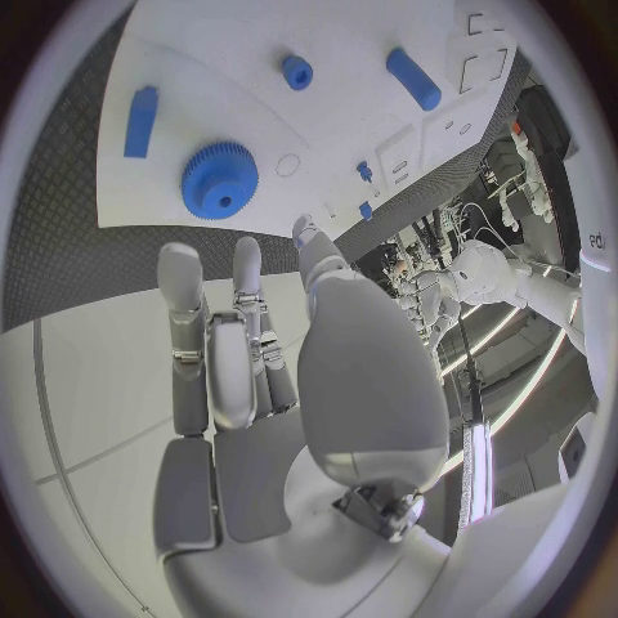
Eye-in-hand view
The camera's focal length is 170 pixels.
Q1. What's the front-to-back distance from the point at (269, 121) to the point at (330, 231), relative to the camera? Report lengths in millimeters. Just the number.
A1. 247

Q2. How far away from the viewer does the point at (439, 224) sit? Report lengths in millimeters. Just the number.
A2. 612

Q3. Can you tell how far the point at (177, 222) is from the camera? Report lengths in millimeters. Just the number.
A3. 137

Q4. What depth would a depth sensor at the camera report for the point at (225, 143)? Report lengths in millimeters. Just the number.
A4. 92

